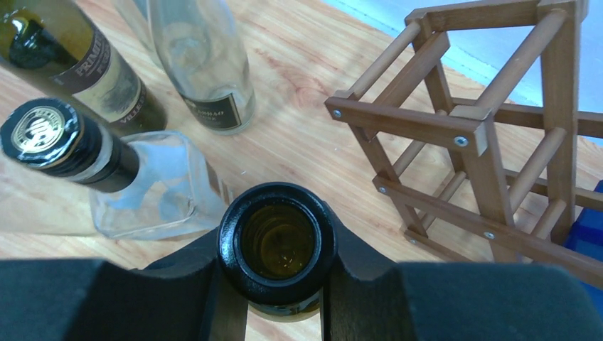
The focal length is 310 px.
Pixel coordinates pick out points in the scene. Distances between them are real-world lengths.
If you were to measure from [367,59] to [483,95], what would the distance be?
30.0cm

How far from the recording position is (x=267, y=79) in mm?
435

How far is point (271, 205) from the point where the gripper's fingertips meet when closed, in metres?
0.05

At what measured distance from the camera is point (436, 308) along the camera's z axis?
0.03 meters

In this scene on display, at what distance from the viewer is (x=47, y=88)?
0.817 feet

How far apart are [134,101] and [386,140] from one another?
0.31 metres

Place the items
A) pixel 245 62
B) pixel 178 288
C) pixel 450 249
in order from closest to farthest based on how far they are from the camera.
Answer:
pixel 178 288 → pixel 245 62 → pixel 450 249

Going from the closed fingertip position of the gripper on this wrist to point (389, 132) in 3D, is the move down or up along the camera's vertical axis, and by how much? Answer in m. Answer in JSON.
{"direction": "up", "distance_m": 0.045}

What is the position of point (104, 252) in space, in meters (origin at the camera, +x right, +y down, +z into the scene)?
(-0.234, 0.101, 0.365)

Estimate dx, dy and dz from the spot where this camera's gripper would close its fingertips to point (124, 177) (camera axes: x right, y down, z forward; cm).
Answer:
(-8.2, -1.5, 0.3)

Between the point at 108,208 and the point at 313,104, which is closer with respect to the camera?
the point at 108,208

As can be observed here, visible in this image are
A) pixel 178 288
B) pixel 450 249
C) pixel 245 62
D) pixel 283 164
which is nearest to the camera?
pixel 178 288

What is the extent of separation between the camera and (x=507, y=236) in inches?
8.55

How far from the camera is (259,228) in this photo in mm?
104

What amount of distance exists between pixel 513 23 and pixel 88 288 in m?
0.28

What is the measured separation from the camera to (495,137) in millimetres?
173

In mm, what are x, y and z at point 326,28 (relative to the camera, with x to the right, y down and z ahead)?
(43, -214, 462)

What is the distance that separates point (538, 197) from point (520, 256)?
226 mm

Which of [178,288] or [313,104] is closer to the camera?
[178,288]

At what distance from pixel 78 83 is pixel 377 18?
416 mm

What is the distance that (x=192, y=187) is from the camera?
0.651 ft

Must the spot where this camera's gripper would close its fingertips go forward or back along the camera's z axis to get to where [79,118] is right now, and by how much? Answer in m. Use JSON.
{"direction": "back", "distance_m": 0.033}

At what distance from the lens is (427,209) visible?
27.3 cm

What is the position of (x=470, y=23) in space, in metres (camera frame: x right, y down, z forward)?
(0.136, -0.115, 0.239)

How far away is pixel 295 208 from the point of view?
10.1 centimetres

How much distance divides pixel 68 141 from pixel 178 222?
0.10 meters

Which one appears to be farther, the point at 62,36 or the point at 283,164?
the point at 283,164
